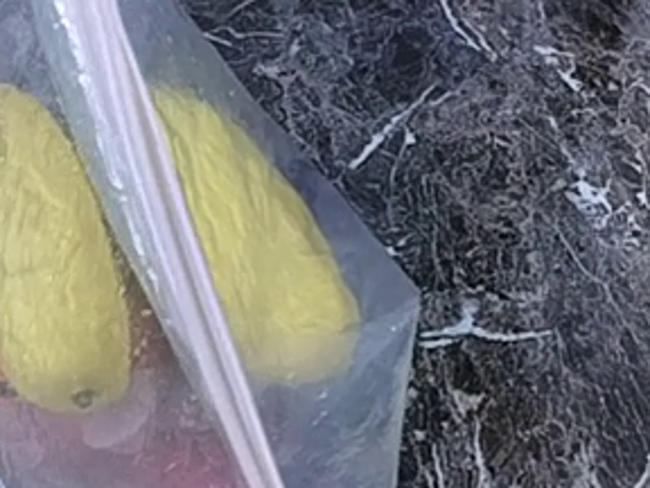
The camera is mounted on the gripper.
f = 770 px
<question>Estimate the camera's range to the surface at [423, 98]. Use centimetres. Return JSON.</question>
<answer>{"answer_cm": 46.9}</answer>
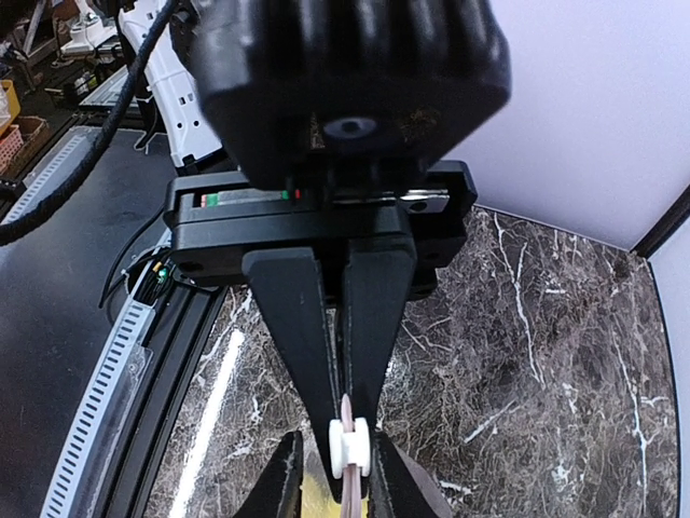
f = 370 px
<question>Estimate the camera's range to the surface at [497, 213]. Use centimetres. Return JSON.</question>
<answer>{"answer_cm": 56.8}</answer>
